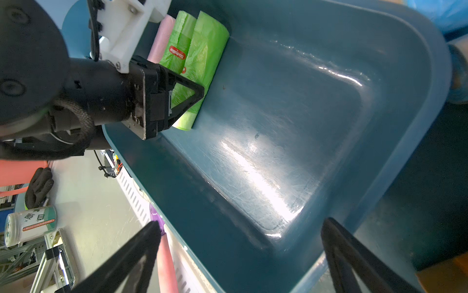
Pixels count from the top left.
Query: How close are the fingertips to the green roll at column 209, row 43, distance-wise? I need it in centimetres. A rough figure will do. Digits only.
Result: 21
